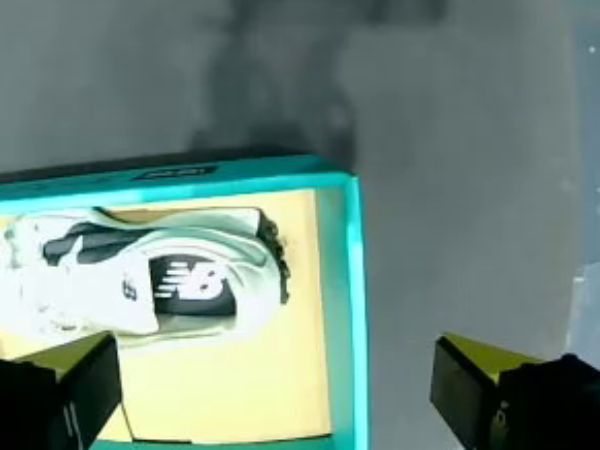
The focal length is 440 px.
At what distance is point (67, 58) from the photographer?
327 mm

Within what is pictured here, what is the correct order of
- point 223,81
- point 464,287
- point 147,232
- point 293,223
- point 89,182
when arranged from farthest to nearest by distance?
point 464,287 > point 293,223 > point 223,81 > point 147,232 > point 89,182

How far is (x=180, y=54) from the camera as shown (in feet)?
1.106

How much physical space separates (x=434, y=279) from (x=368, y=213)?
9.5 centimetres

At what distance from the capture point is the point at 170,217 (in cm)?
34.2

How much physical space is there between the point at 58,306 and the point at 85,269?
4.1cm

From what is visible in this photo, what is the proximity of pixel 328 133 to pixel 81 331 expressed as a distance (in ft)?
0.839

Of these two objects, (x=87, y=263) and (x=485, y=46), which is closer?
(x=87, y=263)

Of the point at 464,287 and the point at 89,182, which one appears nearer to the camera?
the point at 89,182

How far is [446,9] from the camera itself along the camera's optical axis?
0.347 meters

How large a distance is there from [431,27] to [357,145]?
129mm

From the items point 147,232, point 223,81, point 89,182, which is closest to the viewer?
point 89,182

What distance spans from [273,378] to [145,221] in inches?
7.49

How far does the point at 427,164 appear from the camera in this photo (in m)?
0.377

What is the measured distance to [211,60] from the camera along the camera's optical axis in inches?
13.42

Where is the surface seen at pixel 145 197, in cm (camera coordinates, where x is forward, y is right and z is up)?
(22.4, -8.3, 1.4)

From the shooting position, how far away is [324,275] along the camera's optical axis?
0.361m

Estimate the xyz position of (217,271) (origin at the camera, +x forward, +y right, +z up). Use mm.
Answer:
(331, -63, -36)

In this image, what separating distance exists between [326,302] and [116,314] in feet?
0.548

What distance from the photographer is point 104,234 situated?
29.8 centimetres

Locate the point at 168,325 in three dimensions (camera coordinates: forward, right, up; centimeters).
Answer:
(30.9, -9.7, -7.5)

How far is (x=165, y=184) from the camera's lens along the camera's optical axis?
22.9cm

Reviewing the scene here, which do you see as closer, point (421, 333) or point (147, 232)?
point (147, 232)
